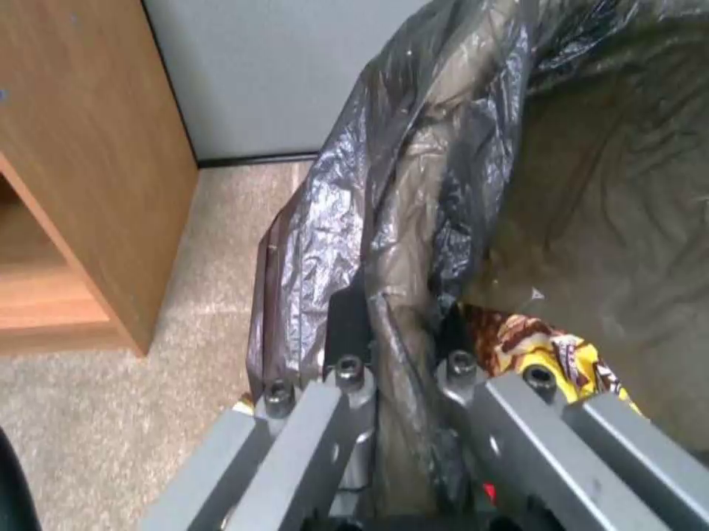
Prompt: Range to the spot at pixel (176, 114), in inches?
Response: Roughly 24.9 inches.

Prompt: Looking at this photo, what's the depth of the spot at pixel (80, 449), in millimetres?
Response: Looks like 469 millimetres.

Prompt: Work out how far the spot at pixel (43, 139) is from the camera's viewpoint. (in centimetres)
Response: The depth is 36.4 centimetres.

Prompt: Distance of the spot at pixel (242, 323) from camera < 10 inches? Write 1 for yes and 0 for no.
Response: 0

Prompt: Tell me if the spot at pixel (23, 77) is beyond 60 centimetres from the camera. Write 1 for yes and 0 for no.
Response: 0

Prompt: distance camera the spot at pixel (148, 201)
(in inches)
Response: That's 21.4 inches.

